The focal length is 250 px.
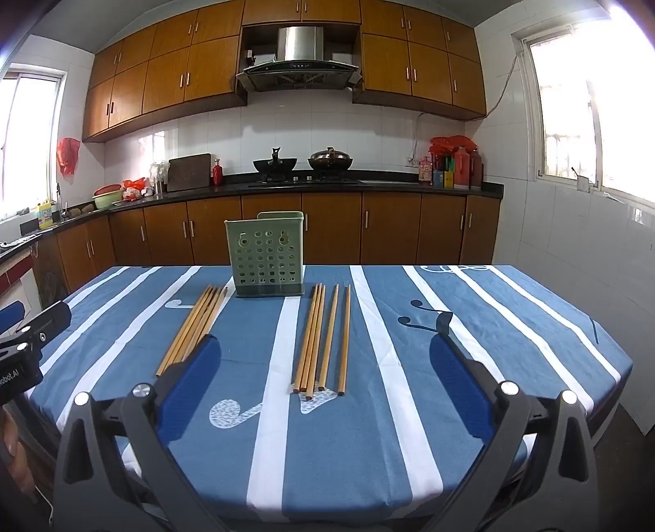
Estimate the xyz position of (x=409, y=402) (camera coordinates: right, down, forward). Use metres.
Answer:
(0.088, 0.144, 0.229)

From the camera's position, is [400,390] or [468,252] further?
[468,252]

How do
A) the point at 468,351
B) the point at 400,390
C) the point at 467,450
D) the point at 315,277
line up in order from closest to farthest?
the point at 467,450, the point at 400,390, the point at 468,351, the point at 315,277

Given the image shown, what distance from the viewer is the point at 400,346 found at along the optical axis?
1.047 feet

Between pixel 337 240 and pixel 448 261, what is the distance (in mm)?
878

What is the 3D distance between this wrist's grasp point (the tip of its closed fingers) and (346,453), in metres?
0.137

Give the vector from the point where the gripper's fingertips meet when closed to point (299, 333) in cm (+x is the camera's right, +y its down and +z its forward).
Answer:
(-3.9, 5.9, 22.1)

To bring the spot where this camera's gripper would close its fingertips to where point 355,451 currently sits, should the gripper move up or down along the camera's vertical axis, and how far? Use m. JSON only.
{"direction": "down", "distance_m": 0.127}

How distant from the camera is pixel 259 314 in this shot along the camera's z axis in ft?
1.301

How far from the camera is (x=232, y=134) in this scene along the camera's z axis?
1802 mm

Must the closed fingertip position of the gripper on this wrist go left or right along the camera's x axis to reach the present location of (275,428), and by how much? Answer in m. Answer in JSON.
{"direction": "left", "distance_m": 0.049}

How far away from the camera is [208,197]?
143.5 centimetres

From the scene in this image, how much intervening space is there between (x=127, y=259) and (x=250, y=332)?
6.047ft

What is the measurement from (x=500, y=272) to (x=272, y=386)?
0.635 metres

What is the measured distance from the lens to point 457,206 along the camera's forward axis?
1610mm

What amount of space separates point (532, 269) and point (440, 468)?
181.7cm

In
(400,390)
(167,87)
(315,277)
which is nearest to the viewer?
(400,390)

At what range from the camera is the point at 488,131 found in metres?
1.600

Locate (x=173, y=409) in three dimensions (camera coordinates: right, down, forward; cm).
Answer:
(-5.0, 4.6, 6.1)

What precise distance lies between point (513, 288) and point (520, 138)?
1606mm

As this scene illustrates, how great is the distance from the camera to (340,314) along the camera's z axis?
39.8 centimetres

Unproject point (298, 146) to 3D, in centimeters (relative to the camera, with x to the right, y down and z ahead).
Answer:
(-23.3, -98.8, 189.9)

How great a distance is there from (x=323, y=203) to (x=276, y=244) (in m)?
1.171

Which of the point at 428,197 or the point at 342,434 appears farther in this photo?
the point at 428,197

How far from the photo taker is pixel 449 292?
0.470 metres

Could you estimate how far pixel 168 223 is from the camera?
1454 mm

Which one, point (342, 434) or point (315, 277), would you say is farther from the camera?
point (315, 277)
